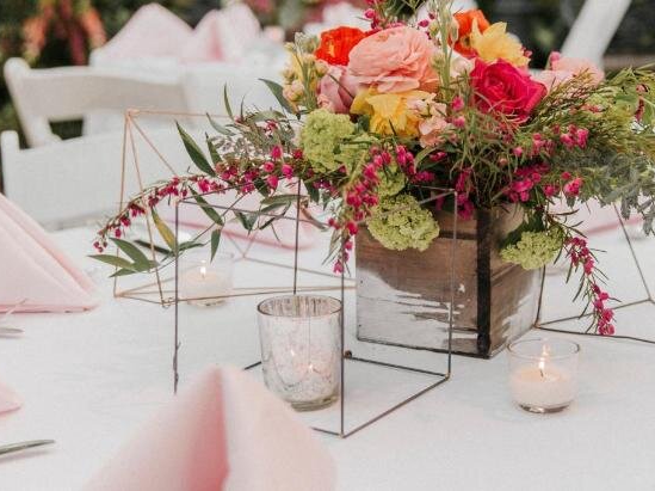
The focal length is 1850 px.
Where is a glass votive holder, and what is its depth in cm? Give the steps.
Position in the image: (301, 349)
Endpoints: (295, 294), (308, 410)
Apparent size = √((308 − 295)² + (410 − 294)²) = 117 px
Actual size ≈ 9.3 cm
Distance from the camera = focal length × actual size ÷ apparent size = 1850 × 9.3 ÷ 117 = 147.1 cm
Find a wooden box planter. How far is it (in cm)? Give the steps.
Position in the image: (436, 282)
Endpoints: (357, 298), (539, 278)
Apparent size = √((539 − 357)² + (298 − 278)²) = 183 px
Actual size ≈ 15.9 cm
Distance from the camera = focal length × actual size ÷ apparent size = 1850 × 15.9 ÷ 183 = 160.7 cm
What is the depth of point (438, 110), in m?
1.48
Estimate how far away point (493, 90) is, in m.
1.49
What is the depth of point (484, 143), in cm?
147.3
